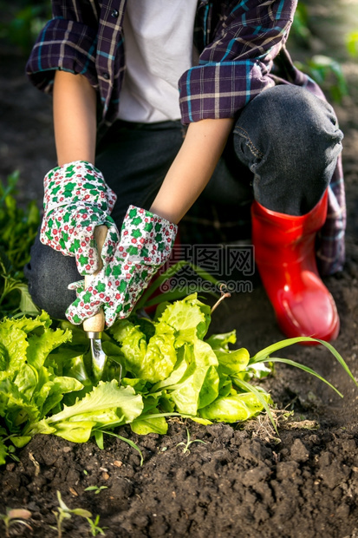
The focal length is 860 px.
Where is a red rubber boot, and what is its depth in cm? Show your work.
Pixel: (295, 271)
Edges: (277, 213), (314, 337)
Span in the image = √((314 - 277)² + (337 - 213)²) = 129 px
Physical span ≈ 21.4 cm
Depth = focal length · physical span / span in the image = 860 · 21.4 / 129 = 142.7 cm
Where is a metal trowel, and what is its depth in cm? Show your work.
Pixel: (97, 318)
Edges: (95, 379), (97, 226)
Span in the image = √((97 - 95)² + (379 - 226)²) = 153 px
Physical span ≈ 21.3 cm
Depth = focal length · physical span / span in the image = 860 · 21.3 / 153 = 119.7 cm
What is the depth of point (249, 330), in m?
1.47
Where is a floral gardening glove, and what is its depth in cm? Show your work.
Pixel: (126, 268)
Edges: (78, 324), (164, 219)
Span in the image = √((164 - 78)² + (324 - 219)²) = 136 px
Physical span ≈ 18.8 cm
Depth = focal length · physical span / span in the image = 860 · 18.8 / 136 = 118.9 cm
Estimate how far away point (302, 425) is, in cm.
121.6
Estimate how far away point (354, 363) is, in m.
1.38
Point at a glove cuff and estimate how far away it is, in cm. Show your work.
Pixel: (77, 186)
Edges: (43, 183), (114, 193)
Span in the image = √((114 - 43)² + (193 - 183)²) = 72 px
Physical span ≈ 10.5 cm
Depth = focal length · physical span / span in the image = 860 · 10.5 / 72 = 125.4 cm
